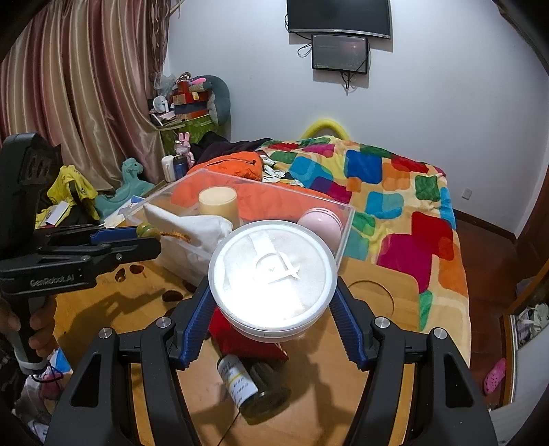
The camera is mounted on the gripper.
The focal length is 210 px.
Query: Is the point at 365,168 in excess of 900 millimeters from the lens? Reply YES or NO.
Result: NO.
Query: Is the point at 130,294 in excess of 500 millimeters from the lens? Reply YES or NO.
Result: NO.
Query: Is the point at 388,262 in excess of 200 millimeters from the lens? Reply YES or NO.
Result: YES.
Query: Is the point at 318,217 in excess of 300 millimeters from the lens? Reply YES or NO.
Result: NO.
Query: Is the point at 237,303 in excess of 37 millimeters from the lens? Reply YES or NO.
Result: YES.
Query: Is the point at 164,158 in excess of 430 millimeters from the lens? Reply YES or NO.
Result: YES.
